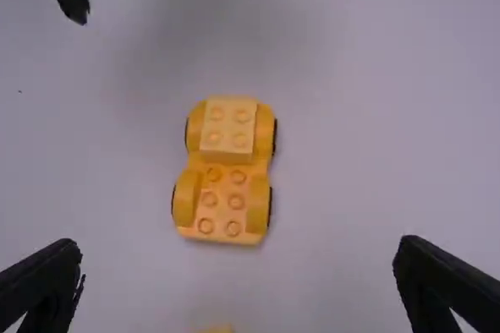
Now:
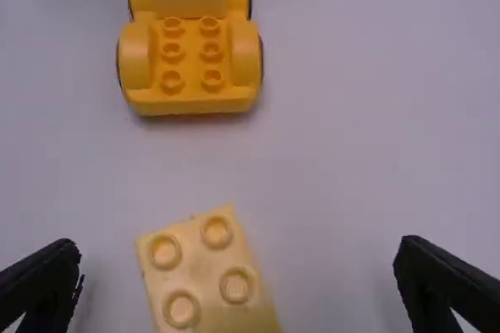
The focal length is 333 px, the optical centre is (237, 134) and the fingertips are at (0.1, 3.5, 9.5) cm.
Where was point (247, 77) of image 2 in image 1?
[256, 228]
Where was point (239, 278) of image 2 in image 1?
out of view
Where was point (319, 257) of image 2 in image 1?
out of view
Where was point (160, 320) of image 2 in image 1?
out of view
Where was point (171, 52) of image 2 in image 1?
[208, 200]
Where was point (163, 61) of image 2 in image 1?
[202, 205]
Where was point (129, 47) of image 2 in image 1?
[181, 194]
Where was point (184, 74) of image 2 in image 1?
[214, 219]
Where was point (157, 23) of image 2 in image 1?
[203, 167]
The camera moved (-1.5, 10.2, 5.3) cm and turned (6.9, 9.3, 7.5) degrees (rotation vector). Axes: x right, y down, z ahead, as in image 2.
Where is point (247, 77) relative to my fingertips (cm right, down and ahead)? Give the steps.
Match in image 1: (256, 228)
Lens distortion: small
Without the rotation = (256, 228) rotated by (-6.9, -9.3, -7.5) degrees = (217, 273)
Shift in y = 273 − 77 = 196 px
Pixels from centre = 273 − 134 = 139 px
Depth = (focal length × move down − pixels from centre × move ahead) ÷ shift = (333 × 10.2 − 139 × 5.3) ÷ 196 = (3396.6 − 736.7) ÷ 196 = 2659.9 ÷ 196 = 13.6 cm
Right of the camera = (x − centre x) × depth ÷ focal length = (247 − 237) × 13.6 ÷ 333 = 0.4 cm
Down from the camera = (y − centre y) × depth ÷ focal length = (77 − 134) × 13.6 ÷ 333 = -2.3 cm
Offset = (right, down, depth) − fingertips = (0.4, -2.3, 13.6) − (0.1, 3.5, 9.5) = (0.3, -5.8, 4.1) cm
If I closed now, would that point be between the fingertips? no
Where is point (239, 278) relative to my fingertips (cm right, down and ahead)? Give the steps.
Match in image 1: out of view, so can't triangulate
Estimated depth ≈ 9.5 cm
Right of the camera = (x − centre x) × depth ÷ focal length = (239 − 237) × 9.5 ÷ 333 = 0.1 cm
Down from the camera = (y − centre y) × depth ÷ focal length = (278 − 134) × 9.5 ÷ 333 = 4.1 cm
Offset = (right, down, depth) − fingertips = (0.1, 4.1, 9.5) − (0.1, 3.5, 9.5) = (0.0, 0.6, 0.0) cm
If I closed now, would that point be between the fingertips? yes
